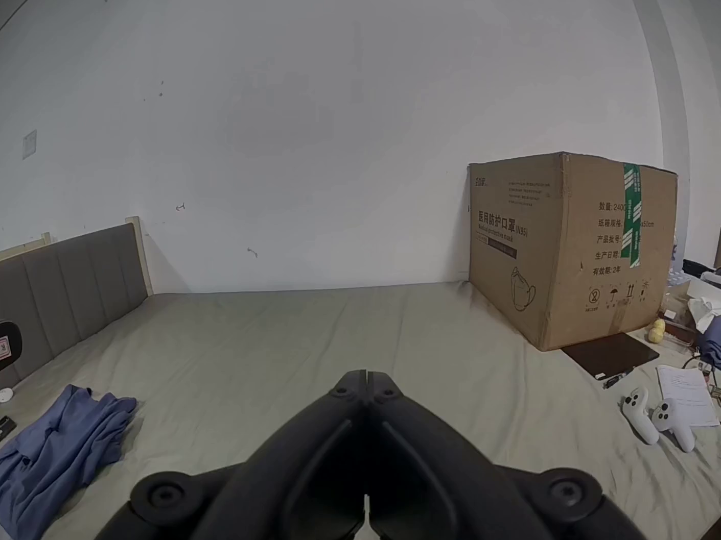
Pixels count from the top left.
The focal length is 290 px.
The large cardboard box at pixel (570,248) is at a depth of 57.1 cm.
